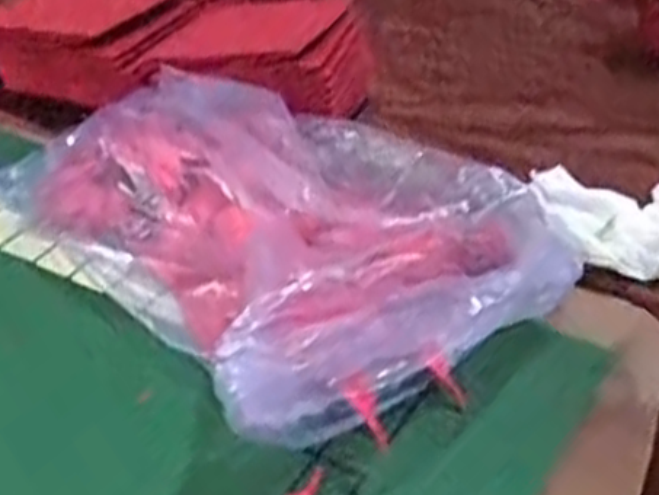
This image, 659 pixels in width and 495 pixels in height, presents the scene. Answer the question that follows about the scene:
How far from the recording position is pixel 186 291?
0.64 meters

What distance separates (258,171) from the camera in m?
0.67

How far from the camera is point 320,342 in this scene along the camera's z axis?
49.0cm

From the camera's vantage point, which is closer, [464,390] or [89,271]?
[464,390]

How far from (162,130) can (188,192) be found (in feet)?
0.21

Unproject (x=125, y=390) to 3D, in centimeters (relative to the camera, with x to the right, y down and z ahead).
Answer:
(-11.8, 8.3, 59.7)

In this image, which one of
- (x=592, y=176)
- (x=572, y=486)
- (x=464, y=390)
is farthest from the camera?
(x=592, y=176)

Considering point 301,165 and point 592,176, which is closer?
point 301,165

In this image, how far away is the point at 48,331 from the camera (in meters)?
0.62

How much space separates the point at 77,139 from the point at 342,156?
0.20 metres

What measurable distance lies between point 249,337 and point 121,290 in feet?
0.61

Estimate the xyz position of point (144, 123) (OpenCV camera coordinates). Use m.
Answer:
(-0.133, -0.090, 0.740)

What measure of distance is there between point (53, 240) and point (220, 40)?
10.52 inches

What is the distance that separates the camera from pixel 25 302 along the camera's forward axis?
2.123ft

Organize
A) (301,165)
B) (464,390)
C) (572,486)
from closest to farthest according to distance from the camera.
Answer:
(572,486) < (464,390) < (301,165)

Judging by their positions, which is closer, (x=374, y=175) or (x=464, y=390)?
(x=464, y=390)

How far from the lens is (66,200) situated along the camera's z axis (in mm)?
713

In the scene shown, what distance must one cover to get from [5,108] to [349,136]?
12.96 inches

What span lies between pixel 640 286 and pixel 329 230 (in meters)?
0.22

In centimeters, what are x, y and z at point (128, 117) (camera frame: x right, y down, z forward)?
(-14.7, -9.5, 75.1)

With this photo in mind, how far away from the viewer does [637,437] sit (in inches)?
22.90

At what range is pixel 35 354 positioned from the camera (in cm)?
61.3

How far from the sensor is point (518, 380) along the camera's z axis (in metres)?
0.59
